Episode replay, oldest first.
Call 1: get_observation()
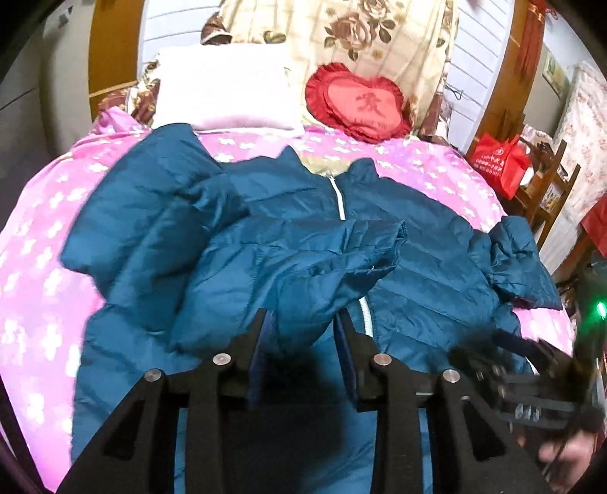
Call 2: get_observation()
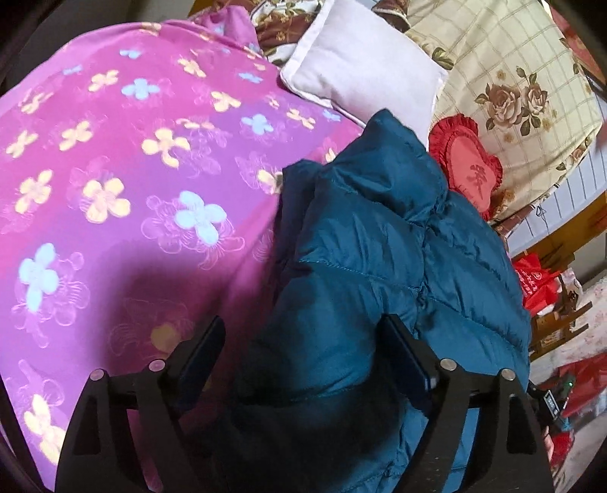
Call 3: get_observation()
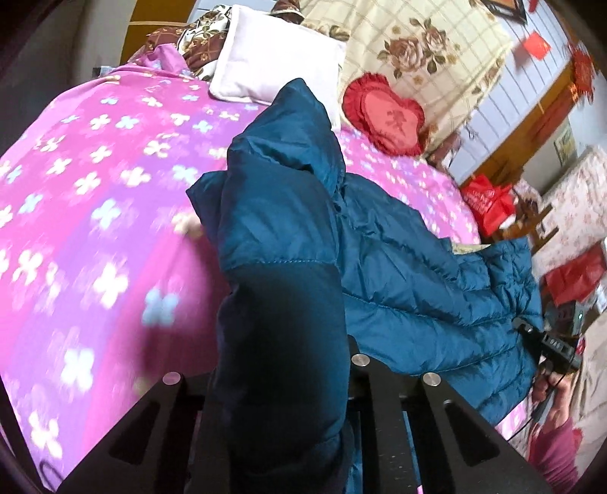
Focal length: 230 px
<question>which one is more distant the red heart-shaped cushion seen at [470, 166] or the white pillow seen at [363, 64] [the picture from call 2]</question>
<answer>the red heart-shaped cushion</answer>
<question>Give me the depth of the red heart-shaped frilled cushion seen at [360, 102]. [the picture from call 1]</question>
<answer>72.5 cm</answer>
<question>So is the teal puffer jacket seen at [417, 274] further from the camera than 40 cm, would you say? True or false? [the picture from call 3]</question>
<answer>false</answer>
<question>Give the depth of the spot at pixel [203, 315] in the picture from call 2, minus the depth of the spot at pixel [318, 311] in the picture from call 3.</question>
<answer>3.8 cm</answer>
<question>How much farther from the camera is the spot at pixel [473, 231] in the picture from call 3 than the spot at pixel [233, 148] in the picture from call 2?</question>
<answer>54.5 cm</answer>
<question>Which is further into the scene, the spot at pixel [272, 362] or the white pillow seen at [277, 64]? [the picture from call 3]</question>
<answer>the white pillow seen at [277, 64]</answer>
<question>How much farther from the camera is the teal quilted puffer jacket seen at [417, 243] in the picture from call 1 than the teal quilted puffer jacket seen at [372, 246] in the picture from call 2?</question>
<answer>19.5 cm</answer>
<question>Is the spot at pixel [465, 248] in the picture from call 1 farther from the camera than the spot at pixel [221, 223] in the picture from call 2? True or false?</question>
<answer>true</answer>
